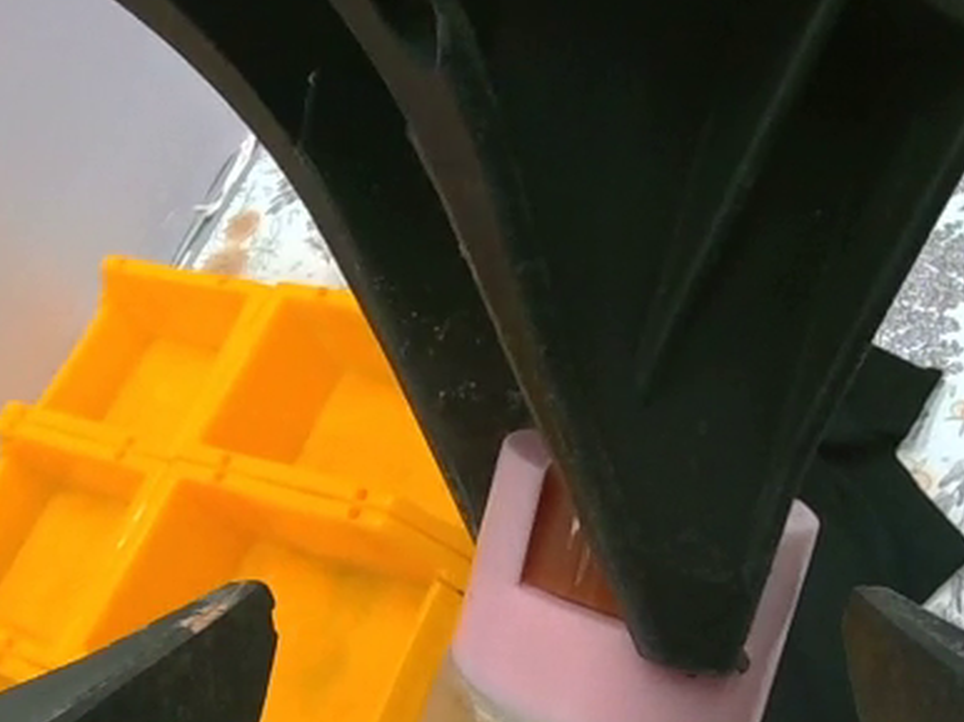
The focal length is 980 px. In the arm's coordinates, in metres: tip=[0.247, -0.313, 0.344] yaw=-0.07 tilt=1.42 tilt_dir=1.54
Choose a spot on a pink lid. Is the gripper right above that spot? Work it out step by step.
Pink lid: at (563, 665)
Going straight down, the gripper lands at: (558, 607)
Gap right in the image ≈ 0.006 m
Gap up in the image ≈ -0.017 m
Image right, in the arm's axes = (cos(yaw), sin(yaw)) = (cos(-0.07), sin(-0.07)) = (0.998, -0.070)
Image up, in the arm's axes = (-sin(yaw), cos(yaw)) = (0.070, 0.998)
Move = gap right * image right + gap up * image up = 0.006 * (0.998, -0.070) + (-0.017) * (0.070, 0.998) = (0.005, -0.017) m
Goal = tip + move = (0.247, -0.313) + (0.005, -0.017) = (0.252, -0.330) m
Distance to move = sqrt(0.005^2 + (-0.017)^2) = 0.018 m
Lined up (within 0.02 m)? 0.018 < 0.02, so yes
